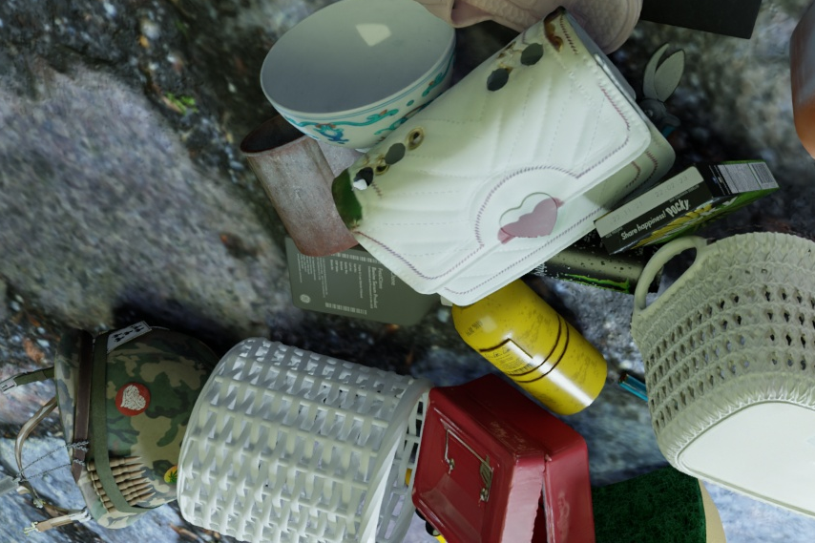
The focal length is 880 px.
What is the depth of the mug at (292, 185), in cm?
73.4
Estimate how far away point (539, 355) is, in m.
0.706
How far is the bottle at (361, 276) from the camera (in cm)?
78.9
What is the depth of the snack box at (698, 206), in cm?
61.8
